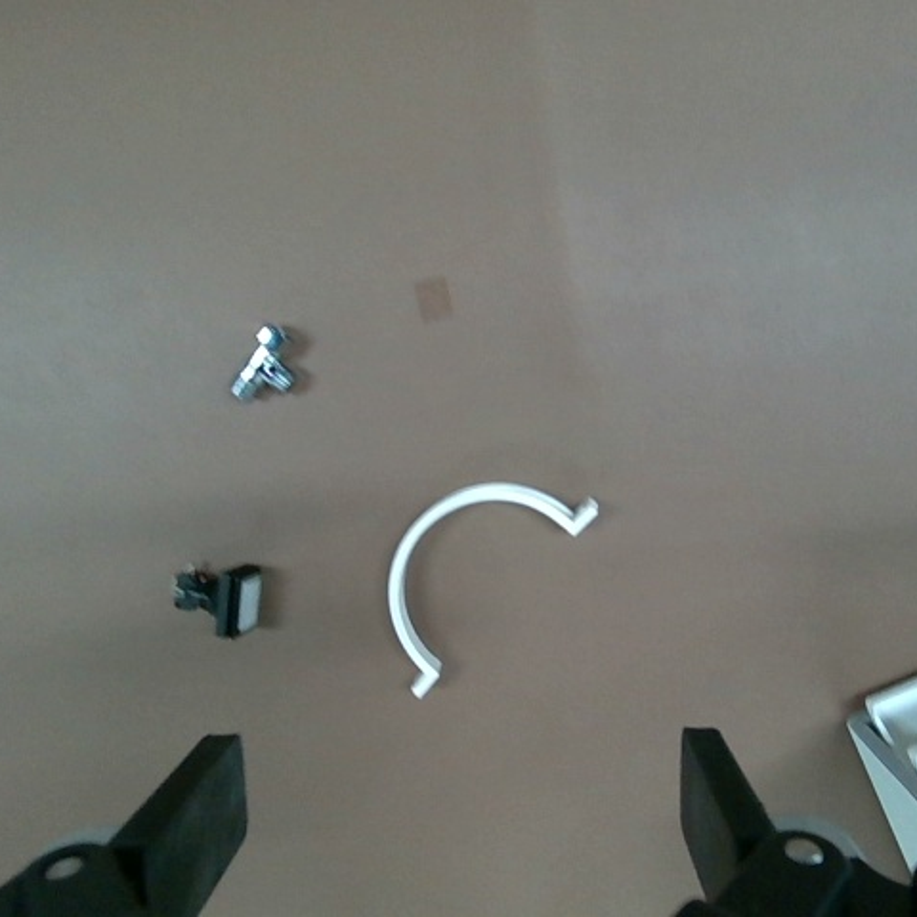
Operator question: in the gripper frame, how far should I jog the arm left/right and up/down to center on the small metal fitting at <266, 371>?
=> You'd move 16.9 centimeters to the left and 9.8 centimeters up.
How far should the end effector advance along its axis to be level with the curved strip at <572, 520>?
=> 37.9 centimeters along the approach axis.
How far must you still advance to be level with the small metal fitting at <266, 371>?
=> 38.1 centimeters from the fingertips.
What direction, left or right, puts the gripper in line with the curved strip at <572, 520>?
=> Going by the photo, right.
